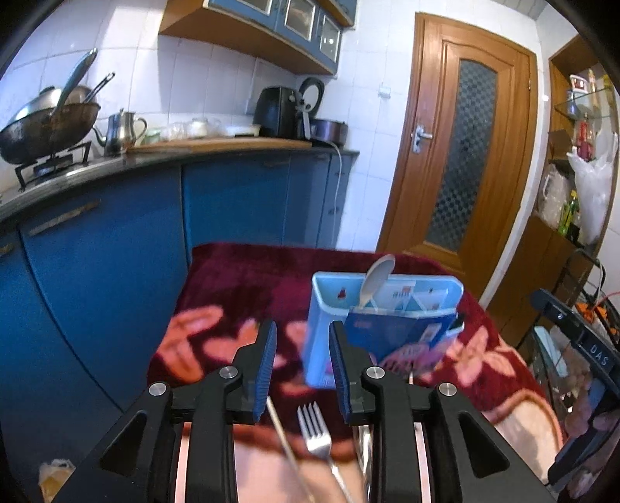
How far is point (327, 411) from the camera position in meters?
0.216

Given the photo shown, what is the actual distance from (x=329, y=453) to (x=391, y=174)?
1505 millimetres

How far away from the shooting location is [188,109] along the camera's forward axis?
805 mm

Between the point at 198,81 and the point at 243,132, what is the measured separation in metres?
0.379

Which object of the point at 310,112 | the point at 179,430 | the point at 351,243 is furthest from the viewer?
the point at 351,243

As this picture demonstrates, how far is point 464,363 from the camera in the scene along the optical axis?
277mm

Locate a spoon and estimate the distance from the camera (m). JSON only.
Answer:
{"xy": [376, 279], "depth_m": 0.238}

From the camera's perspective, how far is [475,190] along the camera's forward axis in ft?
3.718

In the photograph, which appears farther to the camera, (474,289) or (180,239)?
(474,289)

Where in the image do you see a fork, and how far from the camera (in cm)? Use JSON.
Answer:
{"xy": [316, 430], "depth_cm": 19.1}

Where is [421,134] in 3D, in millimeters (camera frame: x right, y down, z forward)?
(687, -772, 1140)

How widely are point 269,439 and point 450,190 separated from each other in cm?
151.5

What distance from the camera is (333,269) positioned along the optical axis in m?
0.467

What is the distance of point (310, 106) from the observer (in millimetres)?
1278

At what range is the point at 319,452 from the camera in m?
0.173

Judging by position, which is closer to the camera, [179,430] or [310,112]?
[179,430]

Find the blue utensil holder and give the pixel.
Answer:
(349, 310)

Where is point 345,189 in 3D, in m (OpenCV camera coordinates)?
(0.263, -0.490, 1.493)

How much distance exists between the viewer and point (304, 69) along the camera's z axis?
3.771 feet

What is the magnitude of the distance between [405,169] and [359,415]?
59.08 inches

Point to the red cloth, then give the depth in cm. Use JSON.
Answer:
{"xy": [240, 283], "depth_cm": 38.7}
